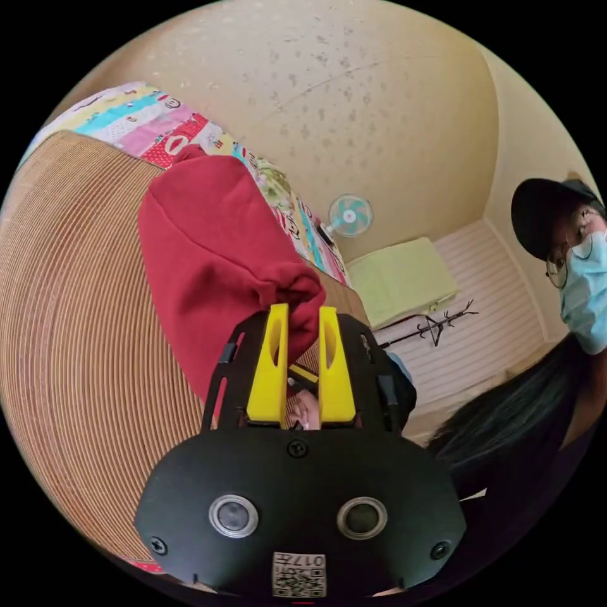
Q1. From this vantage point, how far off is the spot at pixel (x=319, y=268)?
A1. Looks like 0.973 meters.

